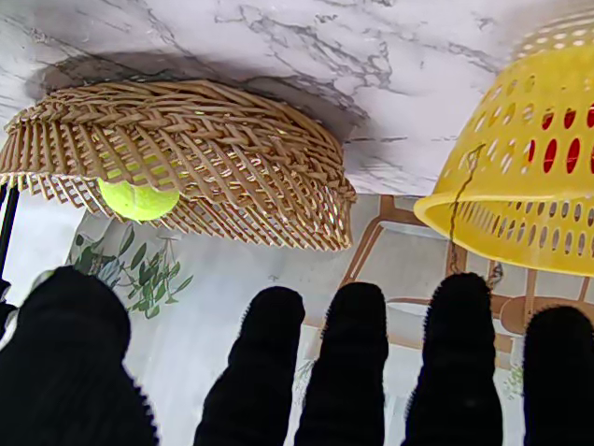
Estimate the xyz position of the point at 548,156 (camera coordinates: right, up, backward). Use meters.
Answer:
(0.081, 0.021, -0.162)

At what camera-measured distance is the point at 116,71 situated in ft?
1.08

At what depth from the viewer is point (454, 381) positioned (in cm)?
11.5

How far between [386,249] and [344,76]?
531 millimetres

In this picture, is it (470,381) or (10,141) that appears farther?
(10,141)

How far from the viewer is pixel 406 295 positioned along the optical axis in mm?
728

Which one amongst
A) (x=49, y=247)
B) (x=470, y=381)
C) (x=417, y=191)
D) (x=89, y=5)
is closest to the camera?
(x=470, y=381)

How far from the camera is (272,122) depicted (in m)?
0.30

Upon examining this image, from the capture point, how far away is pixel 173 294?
0.94 meters

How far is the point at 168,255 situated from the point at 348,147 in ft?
2.23

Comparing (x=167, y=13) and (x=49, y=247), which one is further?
(x=49, y=247)

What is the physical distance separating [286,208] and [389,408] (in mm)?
471

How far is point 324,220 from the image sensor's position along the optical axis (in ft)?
1.06

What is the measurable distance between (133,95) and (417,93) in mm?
163

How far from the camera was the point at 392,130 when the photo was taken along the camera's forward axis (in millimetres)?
326

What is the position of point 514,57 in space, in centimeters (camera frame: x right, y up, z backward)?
(9.1, 6.9, -21.2)

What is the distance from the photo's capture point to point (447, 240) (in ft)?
2.37

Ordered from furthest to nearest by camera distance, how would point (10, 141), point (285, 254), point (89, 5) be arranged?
point (285, 254) > point (10, 141) > point (89, 5)

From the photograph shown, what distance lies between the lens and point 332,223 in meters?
0.33

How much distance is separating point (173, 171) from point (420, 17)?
0.15 m

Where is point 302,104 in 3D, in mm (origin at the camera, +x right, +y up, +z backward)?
(4, 72, -315)

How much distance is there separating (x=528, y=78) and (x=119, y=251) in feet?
3.28

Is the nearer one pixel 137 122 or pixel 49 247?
pixel 137 122
